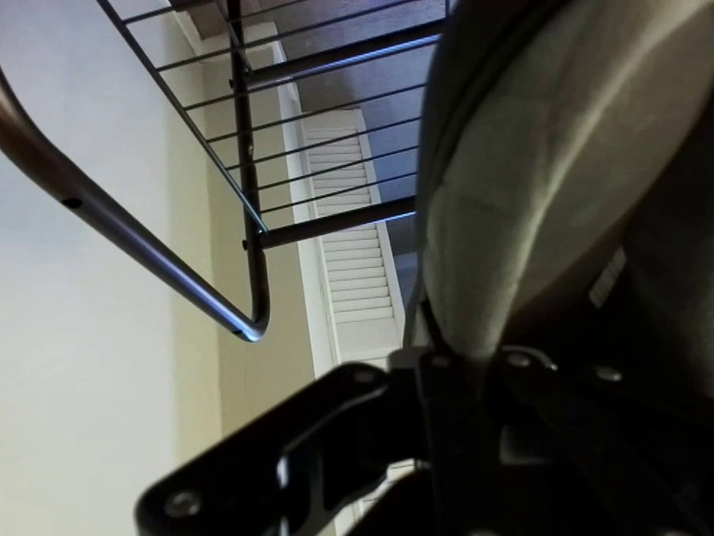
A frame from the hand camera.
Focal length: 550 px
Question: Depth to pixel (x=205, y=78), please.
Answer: 148.8 centimeters

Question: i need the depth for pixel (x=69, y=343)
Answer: 69.1 centimeters

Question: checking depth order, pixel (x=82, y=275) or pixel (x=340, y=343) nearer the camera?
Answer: Pixel (x=82, y=275)

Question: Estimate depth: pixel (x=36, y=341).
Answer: 63.4 centimeters

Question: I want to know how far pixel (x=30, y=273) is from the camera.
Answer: 64.8 centimeters

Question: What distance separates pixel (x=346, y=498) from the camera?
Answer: 11.5 centimeters

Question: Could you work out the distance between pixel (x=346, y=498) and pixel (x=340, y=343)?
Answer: 144.7 centimeters

